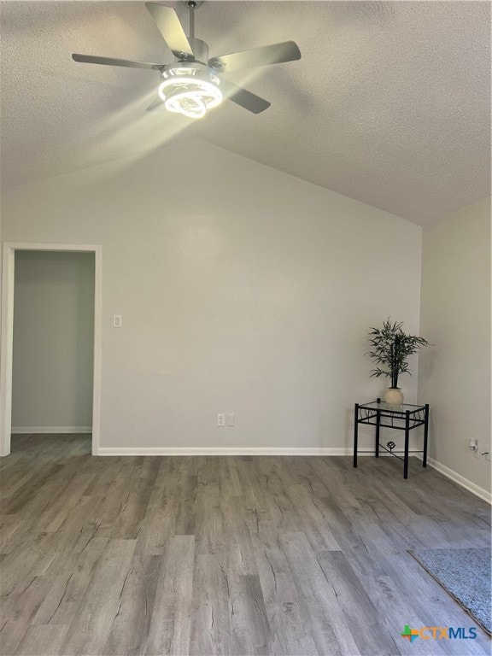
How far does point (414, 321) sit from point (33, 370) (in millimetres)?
4265

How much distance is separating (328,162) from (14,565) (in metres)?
3.62

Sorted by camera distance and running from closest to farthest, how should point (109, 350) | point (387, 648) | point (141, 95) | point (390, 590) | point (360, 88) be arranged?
point (387, 648) → point (390, 590) → point (360, 88) → point (141, 95) → point (109, 350)

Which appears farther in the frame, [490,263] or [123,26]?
[490,263]

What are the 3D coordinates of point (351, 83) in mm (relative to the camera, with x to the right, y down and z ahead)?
(617, -1431, 2686)

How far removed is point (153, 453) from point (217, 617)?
255cm

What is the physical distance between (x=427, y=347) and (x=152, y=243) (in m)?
2.85

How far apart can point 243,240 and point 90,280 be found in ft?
6.58

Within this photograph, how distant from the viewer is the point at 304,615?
2.07m

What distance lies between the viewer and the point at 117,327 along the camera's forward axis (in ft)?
14.7

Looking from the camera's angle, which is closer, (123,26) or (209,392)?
(123,26)

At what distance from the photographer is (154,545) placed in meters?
2.69

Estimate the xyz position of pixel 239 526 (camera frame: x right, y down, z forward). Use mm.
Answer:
(-41, 1276, 2951)

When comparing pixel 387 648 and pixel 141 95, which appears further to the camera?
pixel 141 95

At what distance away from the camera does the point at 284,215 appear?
15.0 feet

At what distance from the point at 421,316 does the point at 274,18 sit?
312 centimetres

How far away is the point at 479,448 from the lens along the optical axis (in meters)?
3.57

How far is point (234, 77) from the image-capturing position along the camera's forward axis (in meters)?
2.95

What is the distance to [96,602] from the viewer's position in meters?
2.14

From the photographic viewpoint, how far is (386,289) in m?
4.62

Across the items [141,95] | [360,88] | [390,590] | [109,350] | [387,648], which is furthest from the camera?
[109,350]

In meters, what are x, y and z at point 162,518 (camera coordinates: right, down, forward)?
(-0.55, 1.27, 3.05)

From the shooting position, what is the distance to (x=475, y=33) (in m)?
2.05
